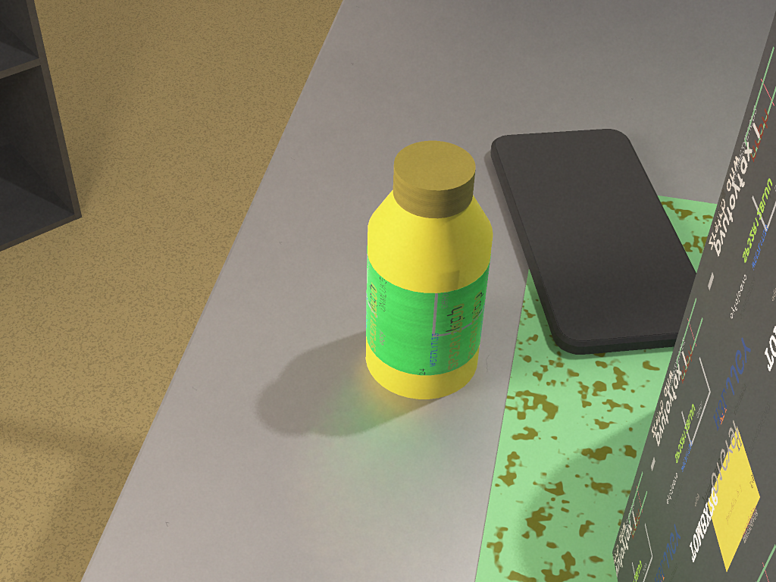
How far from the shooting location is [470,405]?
1.476ft

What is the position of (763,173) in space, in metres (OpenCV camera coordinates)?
(0.087, -0.027, 0.253)

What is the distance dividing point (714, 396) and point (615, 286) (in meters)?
0.207

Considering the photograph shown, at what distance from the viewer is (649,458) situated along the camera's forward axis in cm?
34.9

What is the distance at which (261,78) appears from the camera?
7.340ft

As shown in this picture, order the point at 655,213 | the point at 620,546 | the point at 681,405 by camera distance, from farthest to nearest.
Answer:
1. the point at 655,213
2. the point at 620,546
3. the point at 681,405

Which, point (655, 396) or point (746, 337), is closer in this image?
point (746, 337)

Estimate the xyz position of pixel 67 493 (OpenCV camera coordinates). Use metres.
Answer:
(-0.439, 0.277, 1.486)

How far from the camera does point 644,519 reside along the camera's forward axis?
1.164 feet

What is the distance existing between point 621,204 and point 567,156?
44 millimetres

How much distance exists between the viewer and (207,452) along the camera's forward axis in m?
0.429

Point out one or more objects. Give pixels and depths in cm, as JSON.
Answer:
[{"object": "bottle", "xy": [427, 274], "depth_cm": 40.3}]

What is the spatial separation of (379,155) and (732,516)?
0.338 metres

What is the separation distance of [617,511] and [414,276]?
118 mm

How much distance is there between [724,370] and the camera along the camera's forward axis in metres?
0.279

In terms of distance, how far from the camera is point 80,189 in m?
1.962

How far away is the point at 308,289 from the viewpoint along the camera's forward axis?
0.498 metres

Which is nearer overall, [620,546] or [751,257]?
[751,257]
